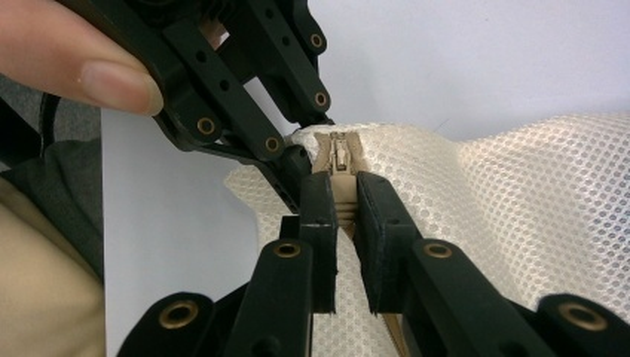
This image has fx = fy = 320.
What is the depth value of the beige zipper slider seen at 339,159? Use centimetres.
9.8 centimetres
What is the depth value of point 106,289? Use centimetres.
15.5 centimetres
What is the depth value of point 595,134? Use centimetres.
15.0 centimetres
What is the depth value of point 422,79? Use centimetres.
20.2 centimetres
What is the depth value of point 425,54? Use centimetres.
20.9 centimetres
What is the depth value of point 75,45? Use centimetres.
7.6 centimetres
